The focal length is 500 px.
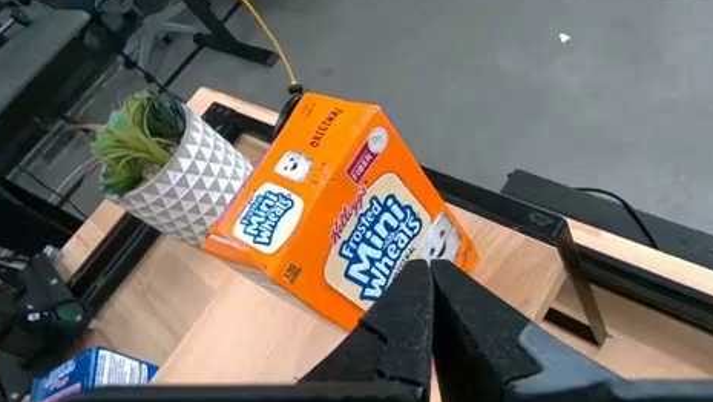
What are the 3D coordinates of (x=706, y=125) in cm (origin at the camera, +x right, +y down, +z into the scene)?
(92.0, -19.9, 124.9)

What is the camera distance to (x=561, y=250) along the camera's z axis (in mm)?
225

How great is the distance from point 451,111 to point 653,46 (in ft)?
2.137

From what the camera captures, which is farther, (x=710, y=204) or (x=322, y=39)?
(x=322, y=39)

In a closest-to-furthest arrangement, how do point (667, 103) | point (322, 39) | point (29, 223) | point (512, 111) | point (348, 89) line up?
point (29, 223), point (667, 103), point (512, 111), point (348, 89), point (322, 39)

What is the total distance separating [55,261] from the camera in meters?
0.730

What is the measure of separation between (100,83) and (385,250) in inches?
139.38

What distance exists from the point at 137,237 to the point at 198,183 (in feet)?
0.633

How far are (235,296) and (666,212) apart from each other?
1199 millimetres

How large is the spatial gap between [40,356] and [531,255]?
618 millimetres

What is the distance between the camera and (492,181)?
1487 mm

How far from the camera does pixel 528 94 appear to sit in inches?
62.96

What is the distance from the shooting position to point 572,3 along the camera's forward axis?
1714 millimetres

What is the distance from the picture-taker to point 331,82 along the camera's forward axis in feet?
7.095

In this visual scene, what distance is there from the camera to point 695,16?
1.440m

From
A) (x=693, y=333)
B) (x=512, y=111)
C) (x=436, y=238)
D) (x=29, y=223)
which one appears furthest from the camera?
(x=512, y=111)

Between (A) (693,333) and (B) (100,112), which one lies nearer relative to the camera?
(A) (693,333)

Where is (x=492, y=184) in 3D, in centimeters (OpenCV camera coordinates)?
(41.2, -4.8, 147.9)

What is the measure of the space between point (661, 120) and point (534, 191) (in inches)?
29.35

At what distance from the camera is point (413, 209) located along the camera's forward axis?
188 mm

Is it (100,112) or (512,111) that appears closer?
(512,111)

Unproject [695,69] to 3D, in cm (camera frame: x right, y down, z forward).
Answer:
(96.1, -37.2, 134.6)

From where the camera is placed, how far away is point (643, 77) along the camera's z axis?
1.418 metres
